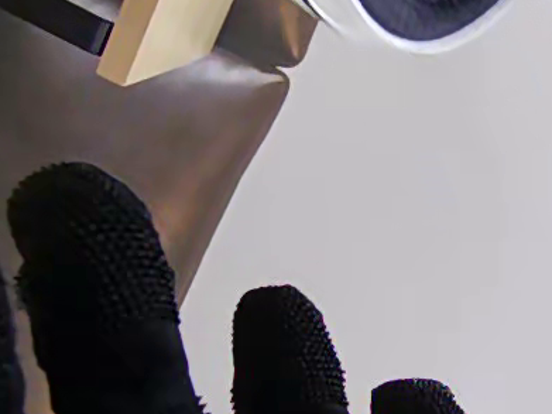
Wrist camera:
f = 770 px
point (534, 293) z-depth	49.8 cm
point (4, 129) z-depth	49.1 cm
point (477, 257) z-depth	50.2 cm
